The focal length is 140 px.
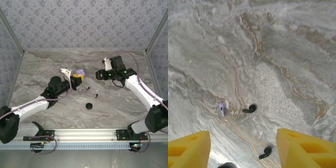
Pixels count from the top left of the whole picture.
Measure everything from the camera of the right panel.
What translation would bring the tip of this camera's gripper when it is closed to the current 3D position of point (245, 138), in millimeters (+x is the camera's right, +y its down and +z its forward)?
(-8, 79, 195)

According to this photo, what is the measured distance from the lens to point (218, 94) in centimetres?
33.4

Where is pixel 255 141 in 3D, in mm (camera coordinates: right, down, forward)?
(8, 117, 280)

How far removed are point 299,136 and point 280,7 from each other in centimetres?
33.6

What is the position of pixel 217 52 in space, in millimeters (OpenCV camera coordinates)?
(-94, -84, 365)

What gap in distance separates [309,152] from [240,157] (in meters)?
0.244

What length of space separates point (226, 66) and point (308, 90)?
0.644ft

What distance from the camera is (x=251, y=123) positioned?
0.957ft

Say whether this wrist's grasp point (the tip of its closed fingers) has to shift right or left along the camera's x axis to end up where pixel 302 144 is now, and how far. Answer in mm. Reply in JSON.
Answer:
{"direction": "right", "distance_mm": 32}

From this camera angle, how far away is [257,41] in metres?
0.333

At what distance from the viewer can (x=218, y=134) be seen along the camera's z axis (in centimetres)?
31.0

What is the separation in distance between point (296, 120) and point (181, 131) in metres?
0.288

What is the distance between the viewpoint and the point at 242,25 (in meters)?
0.359

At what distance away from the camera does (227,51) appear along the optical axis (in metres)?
0.356

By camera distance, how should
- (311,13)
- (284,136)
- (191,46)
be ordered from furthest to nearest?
(191,46), (311,13), (284,136)

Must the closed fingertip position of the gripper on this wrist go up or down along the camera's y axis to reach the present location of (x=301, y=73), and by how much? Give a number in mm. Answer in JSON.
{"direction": "up", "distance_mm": 57}

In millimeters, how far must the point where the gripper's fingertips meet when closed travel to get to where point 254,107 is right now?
201

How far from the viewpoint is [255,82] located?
1.017 ft

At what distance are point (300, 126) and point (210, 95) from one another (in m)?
0.218

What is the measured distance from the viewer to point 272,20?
333mm

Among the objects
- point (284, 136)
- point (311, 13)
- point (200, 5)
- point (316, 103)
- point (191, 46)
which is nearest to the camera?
point (284, 136)

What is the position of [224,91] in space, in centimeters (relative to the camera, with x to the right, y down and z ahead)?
(-6.8, 1.9, 33.1)

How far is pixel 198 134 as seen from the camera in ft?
0.264

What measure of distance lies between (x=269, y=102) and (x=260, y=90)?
0.107ft

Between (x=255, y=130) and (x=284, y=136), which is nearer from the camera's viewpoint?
(x=284, y=136)

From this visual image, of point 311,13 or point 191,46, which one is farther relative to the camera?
point 191,46

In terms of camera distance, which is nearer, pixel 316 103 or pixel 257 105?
pixel 316 103
